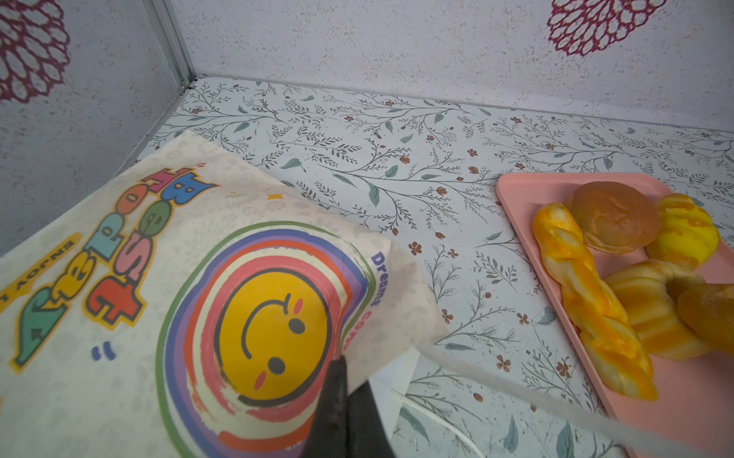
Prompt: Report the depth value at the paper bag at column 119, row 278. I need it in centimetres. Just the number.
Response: 15.4

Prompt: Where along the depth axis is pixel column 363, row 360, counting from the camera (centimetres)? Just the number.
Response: 9.3

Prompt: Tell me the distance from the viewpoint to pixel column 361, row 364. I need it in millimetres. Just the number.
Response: 90

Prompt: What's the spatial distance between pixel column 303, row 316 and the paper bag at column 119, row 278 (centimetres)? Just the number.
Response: 11.8

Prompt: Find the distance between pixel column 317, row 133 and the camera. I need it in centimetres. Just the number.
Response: 42.2

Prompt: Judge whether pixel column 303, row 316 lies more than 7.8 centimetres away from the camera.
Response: yep

